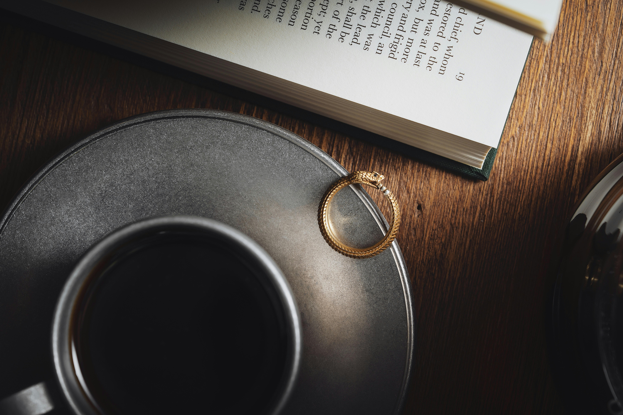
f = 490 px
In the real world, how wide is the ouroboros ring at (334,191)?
2.2 cm.

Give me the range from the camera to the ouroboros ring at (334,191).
12.9 cm.

